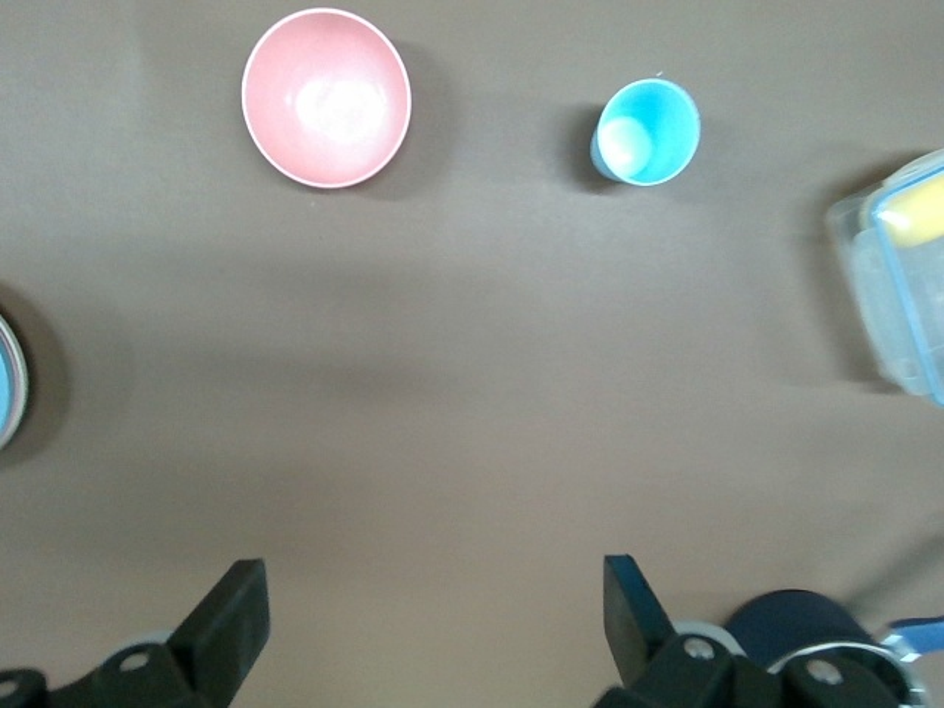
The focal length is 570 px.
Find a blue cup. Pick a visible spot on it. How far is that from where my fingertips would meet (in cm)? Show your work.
Where the fingertips would meet: pixel (438, 564), depth ≈ 16.4 cm
Blue cup: pixel (643, 143), depth ≈ 50.1 cm
Forward = object depth − fingertip depth = 50.1 − 16.4 = 33.7 cm
Right of the fingertips ≈ 15.9 cm
Down from the fingertips ≈ -24.7 cm
Straight-line distance = √(forward² + right² + down²) = √(33.7² + 15.9² + (-24.7)²) = 44.7 cm
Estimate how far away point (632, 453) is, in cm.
57.1
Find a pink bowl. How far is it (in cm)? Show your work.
Location: (326, 84)
Edges: (266, 157), (385, 38)
Span in pixels = √((385 − 266)² + (157 − 38)²) = 168 px
Physical span ≈ 13.8 cm
Depth = focal length × physical span ÷ span in pixels = 570 × 13.8 ÷ 168 = 46.8 cm
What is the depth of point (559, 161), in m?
0.513
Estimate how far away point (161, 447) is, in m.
0.574
